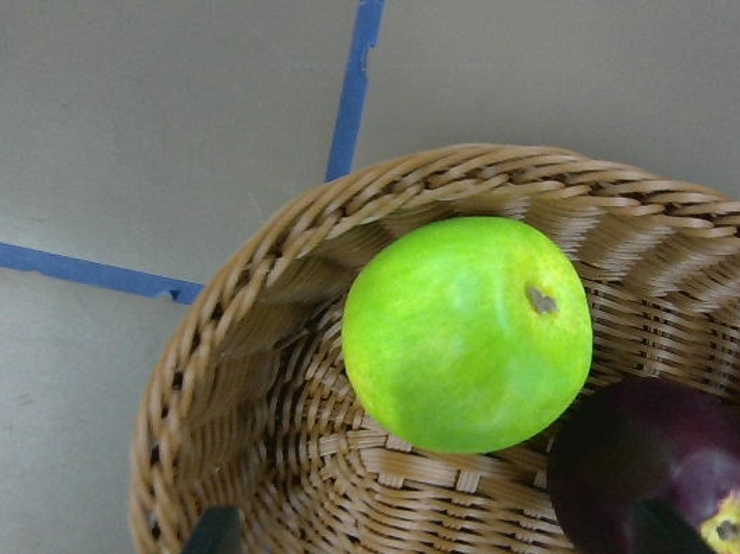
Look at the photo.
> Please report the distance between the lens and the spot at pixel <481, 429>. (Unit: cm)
about 20.7 centimetres
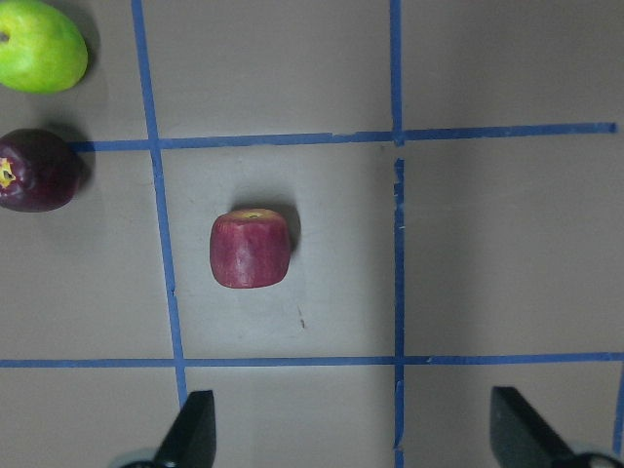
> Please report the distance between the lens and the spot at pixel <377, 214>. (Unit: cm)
about 45.2 centimetres
